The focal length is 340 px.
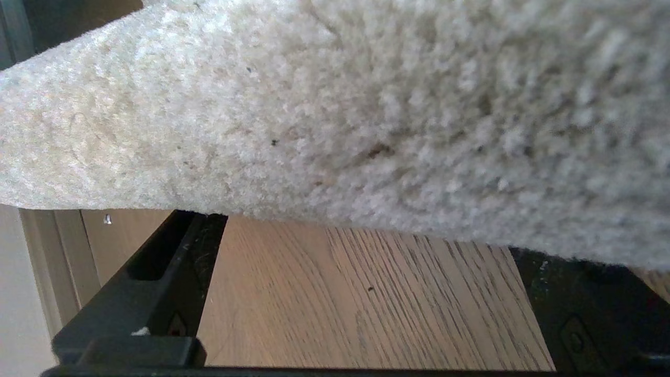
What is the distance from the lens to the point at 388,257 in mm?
182

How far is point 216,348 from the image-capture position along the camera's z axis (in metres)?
0.304
